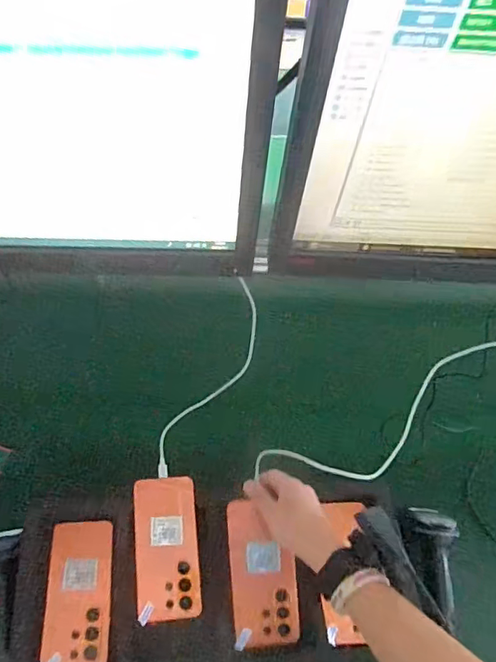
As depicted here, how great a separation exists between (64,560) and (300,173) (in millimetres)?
525

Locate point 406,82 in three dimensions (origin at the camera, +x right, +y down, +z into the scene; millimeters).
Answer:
(92, -143, 315)

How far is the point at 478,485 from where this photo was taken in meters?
0.780

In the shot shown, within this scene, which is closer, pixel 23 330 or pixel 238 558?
pixel 238 558

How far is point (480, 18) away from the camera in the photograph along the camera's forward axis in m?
0.288

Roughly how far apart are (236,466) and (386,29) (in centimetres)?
49.3

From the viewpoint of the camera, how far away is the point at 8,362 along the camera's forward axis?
0.690 meters

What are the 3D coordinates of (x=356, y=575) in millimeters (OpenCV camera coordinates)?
(103, 233, 457)

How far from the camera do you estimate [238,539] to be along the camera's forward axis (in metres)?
0.564

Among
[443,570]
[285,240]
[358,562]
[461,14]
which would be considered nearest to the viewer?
[461,14]

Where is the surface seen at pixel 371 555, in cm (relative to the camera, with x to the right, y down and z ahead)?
(11.9, 21.8, 46.9)

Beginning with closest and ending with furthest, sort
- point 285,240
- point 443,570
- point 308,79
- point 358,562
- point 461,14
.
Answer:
point 461,14 → point 308,79 → point 285,240 → point 358,562 → point 443,570

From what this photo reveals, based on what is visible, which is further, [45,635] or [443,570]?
[443,570]

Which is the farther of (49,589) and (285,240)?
(49,589)

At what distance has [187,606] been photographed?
0.566 metres

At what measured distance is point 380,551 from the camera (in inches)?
18.50

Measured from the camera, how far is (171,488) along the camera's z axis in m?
0.626

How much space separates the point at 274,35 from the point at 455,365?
0.481 meters

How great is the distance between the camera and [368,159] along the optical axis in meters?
0.356

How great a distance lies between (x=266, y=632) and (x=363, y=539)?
0.189 metres

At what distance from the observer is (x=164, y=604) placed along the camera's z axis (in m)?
0.561

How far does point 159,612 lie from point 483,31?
60.6 cm

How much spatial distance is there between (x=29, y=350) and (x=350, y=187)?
532mm
